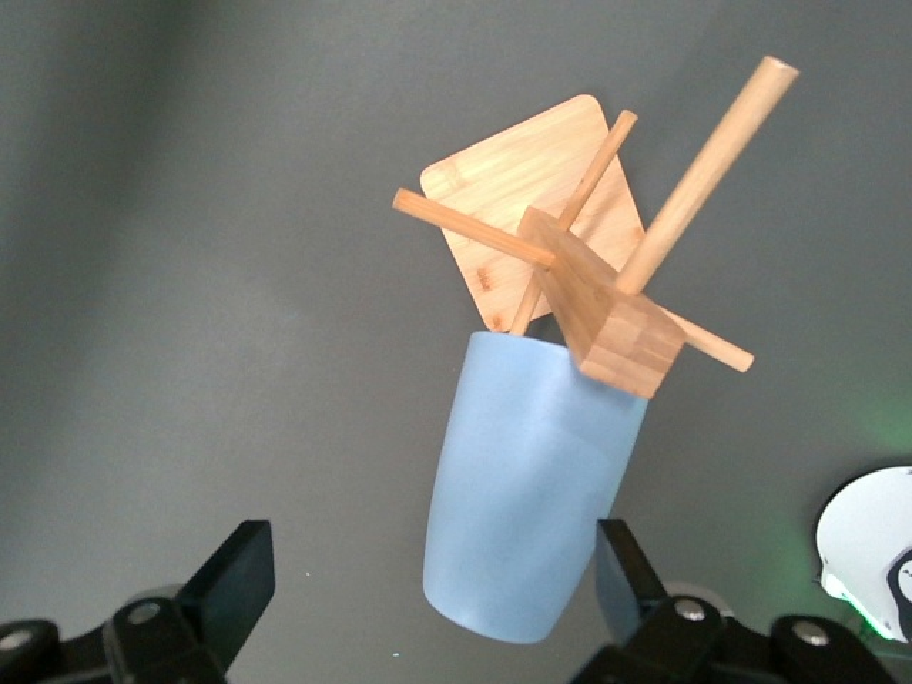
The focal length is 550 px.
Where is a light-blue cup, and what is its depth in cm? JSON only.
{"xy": [539, 441], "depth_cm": 19.6}
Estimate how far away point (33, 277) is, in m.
0.52
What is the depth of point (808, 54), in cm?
43.7
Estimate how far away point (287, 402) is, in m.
0.55
